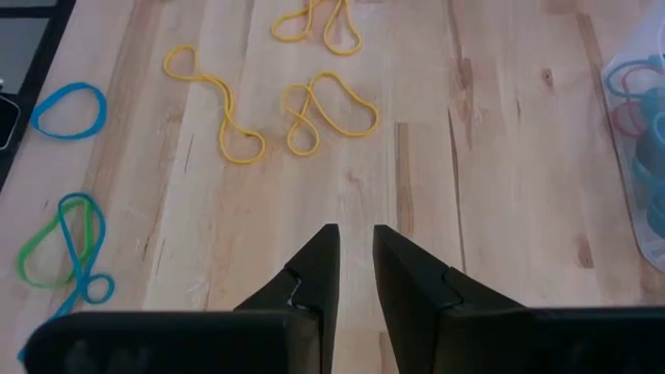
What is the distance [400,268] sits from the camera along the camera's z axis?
0.252 feet

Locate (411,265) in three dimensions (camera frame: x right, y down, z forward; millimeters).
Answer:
(18, 18, 76)

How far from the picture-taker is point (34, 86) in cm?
30.5

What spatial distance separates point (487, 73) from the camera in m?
0.283

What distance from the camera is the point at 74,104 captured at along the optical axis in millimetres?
296

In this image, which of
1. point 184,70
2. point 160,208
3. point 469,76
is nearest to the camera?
point 160,208

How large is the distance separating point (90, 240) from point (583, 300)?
1.144ft

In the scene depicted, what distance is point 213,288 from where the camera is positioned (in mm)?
235

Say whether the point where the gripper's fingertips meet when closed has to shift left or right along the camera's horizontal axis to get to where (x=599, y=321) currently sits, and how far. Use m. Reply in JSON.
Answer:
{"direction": "right", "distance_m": 0.017}

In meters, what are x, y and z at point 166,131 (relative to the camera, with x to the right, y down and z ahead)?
(-0.137, -0.045, 0.282)

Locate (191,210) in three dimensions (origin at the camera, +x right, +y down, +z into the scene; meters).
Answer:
(-0.105, 0.019, 0.256)

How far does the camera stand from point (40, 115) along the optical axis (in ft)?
0.960

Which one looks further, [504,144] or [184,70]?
[184,70]

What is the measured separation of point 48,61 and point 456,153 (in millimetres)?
378

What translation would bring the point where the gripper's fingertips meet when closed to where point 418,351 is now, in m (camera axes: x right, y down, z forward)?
(0.008, 0.016, -0.040)

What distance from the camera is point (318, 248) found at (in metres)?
0.087

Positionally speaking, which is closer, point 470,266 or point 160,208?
point 470,266

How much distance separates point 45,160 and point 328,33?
0.871ft

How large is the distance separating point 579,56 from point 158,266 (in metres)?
0.376

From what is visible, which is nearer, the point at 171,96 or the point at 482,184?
the point at 482,184

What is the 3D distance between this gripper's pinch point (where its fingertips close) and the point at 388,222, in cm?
13.9

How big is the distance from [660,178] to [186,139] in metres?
0.339

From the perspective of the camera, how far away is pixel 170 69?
0.304m

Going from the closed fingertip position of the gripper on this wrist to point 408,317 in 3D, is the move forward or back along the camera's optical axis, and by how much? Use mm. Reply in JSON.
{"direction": "back", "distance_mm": 36}

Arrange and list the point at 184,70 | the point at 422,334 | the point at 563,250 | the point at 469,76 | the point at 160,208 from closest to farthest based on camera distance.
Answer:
the point at 422,334 → the point at 563,250 → the point at 160,208 → the point at 469,76 → the point at 184,70

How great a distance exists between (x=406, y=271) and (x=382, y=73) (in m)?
0.245

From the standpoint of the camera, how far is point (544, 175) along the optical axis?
0.817 feet
